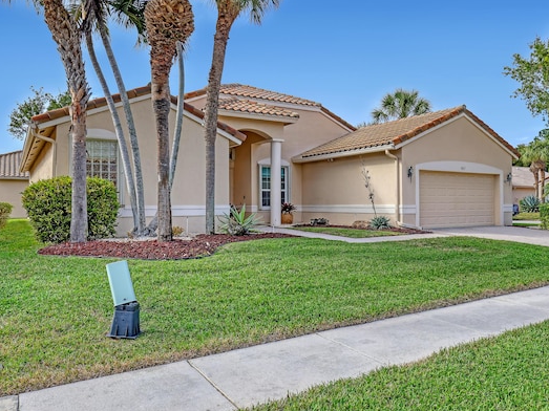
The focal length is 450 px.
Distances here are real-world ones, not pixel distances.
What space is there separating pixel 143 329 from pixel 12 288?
2.89 metres

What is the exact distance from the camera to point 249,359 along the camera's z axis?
4061mm

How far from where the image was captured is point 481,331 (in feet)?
15.7

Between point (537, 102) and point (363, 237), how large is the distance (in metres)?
11.3

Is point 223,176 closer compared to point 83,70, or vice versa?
point 83,70

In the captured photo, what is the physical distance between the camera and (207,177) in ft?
40.9

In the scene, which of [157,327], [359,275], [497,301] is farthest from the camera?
[359,275]

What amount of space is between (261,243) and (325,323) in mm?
5576

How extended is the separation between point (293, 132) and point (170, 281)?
1446 centimetres

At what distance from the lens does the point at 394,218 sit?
52.4 ft

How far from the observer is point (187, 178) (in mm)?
14537

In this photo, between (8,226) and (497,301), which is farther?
(8,226)

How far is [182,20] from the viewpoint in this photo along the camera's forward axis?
10.3 metres

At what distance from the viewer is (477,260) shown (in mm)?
8996

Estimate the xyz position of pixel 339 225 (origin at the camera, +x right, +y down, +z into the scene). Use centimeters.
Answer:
(256, 80, 1747)

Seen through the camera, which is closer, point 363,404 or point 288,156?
point 363,404

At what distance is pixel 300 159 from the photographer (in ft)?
65.4

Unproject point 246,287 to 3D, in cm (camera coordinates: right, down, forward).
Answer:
(-40, 119, 653)

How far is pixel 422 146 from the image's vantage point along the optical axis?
16.2 m

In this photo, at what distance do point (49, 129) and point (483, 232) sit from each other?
1434cm

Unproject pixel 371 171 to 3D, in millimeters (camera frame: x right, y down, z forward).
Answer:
(3710, -1309, 17004)

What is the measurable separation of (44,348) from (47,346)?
0.06m

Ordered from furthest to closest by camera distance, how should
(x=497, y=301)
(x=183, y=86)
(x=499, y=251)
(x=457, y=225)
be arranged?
(x=457, y=225) > (x=183, y=86) > (x=499, y=251) > (x=497, y=301)
